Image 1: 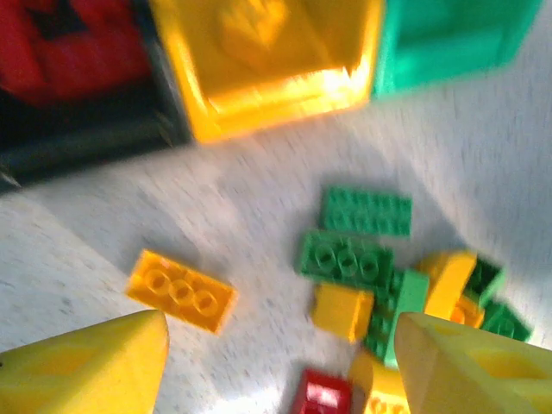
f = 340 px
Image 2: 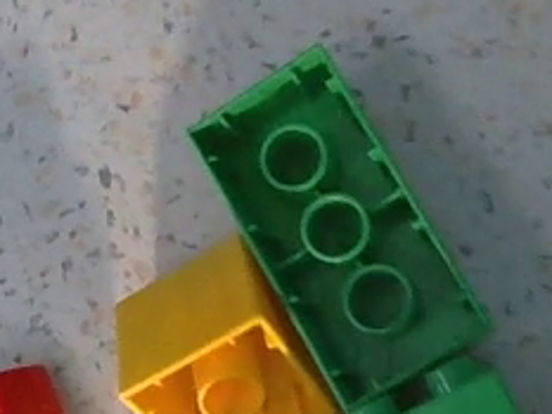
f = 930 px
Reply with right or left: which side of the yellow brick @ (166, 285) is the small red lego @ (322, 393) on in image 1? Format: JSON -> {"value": "right"}
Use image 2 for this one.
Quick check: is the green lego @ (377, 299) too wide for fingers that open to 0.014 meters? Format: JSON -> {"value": true}
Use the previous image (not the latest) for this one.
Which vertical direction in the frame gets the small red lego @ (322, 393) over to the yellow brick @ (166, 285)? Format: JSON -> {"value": "up"}
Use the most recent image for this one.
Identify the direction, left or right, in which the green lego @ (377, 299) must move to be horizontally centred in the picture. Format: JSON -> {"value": "left"}
